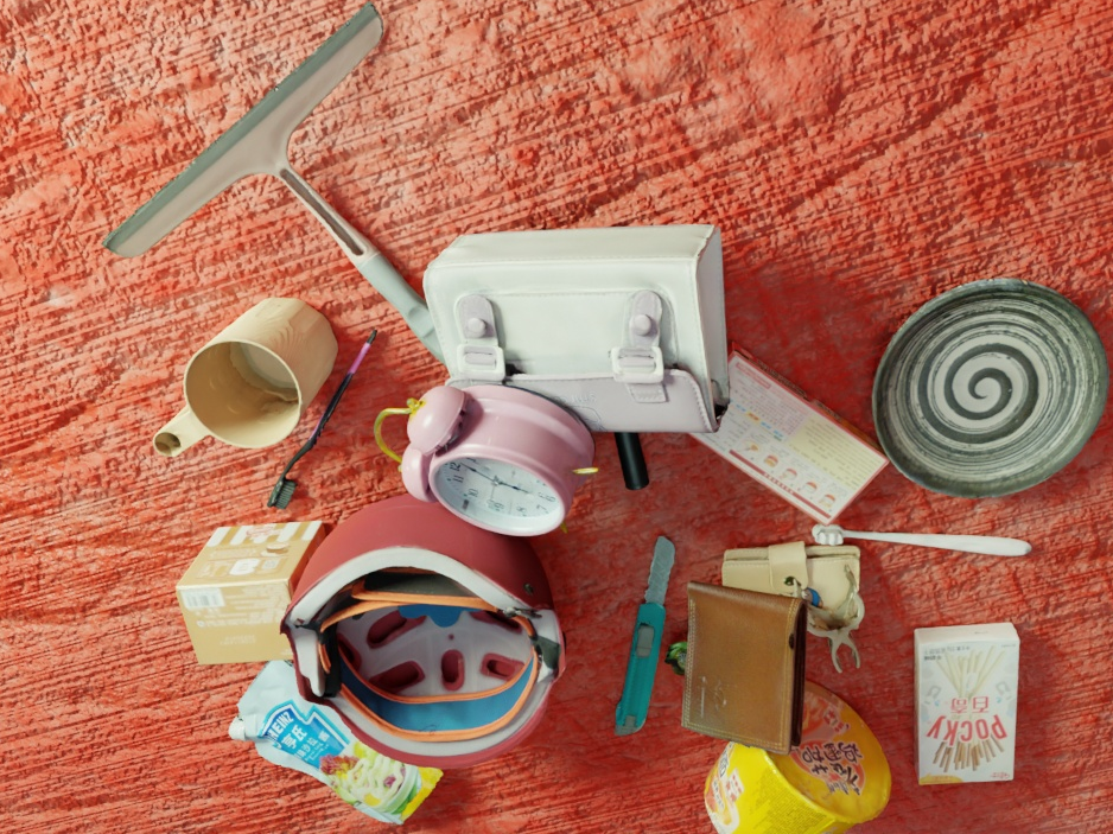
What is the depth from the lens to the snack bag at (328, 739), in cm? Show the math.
Edge pixels: (246, 690), (415, 810)
Real span across the line of sight ≈ 19.0 cm
Span in pixels = √((415 - 246)² + (810 - 690)²) = 207 px
Focal length ≈ 1090 px
Depth = focal length · real span / span in pixels = 1090 · 19.0 / 207 = 100.0 cm
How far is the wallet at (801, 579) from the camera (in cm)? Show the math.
Edge pixels: (721, 579), (859, 589)
Real span across the line of sight ≈ 11.6 cm
Span in pixels = √((859 - 721)² + (589 - 579)²) = 138 px
Depth = focal length · real span / span in pixels = 1090 · 11.6 / 138 = 91.6 cm
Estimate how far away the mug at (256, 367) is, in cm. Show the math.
Edge pixels: (275, 297), (171, 457)
Real span across the line of sight ≈ 14.2 cm
Span in pixels = √((275 - 171)² + (457 - 297)²) = 191 px
Depth = focal length · real span / span in pixels = 1090 · 14.2 / 191 = 81.0 cm
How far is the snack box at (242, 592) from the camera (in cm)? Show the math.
Edge pixels: (319, 520), (199, 663)
Real span across the line of sight ≈ 15.3 cm
Span in pixels = √((319 - 199)² + (663 - 520)²) = 187 px
Depth = focal length · real span / span in pixels = 1090 · 15.3 / 187 = 89.2 cm
